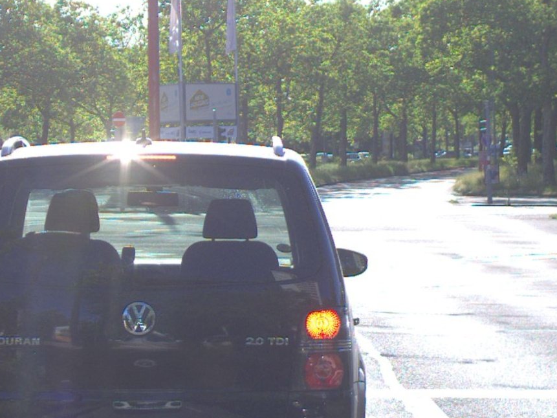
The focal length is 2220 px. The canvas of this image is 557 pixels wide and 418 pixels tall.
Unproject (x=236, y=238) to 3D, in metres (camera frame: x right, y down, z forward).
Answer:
(-0.15, 0.11, 8.07)

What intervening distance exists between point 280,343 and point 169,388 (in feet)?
1.42

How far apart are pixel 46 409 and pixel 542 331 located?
1349 centimetres

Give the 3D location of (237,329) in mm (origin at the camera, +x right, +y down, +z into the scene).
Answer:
(-151, 434, 8018)

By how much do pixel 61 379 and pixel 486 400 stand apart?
276 inches

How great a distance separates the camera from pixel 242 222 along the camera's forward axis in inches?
334

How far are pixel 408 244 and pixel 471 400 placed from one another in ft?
90.3

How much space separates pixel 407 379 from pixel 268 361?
8.40 metres

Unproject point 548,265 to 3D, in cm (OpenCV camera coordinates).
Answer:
(434, 90, 3581)

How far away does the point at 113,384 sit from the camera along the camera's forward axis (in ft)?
26.2

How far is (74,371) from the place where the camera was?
7735mm

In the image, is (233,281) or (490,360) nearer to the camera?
(233,281)

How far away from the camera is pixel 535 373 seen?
16.7m

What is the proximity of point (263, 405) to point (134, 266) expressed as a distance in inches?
76.8

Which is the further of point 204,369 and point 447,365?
point 447,365

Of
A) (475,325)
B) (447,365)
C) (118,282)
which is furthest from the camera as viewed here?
(475,325)

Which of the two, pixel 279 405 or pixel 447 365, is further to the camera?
pixel 447 365

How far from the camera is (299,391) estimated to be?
8033 mm

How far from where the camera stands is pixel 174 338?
7.97 metres

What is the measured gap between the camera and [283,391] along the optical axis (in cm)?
802

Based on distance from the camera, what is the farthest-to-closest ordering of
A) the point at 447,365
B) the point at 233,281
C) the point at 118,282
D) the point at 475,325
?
the point at 475,325 → the point at 447,365 → the point at 118,282 → the point at 233,281

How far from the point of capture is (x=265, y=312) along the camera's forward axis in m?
8.02

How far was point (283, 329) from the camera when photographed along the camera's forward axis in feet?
26.2
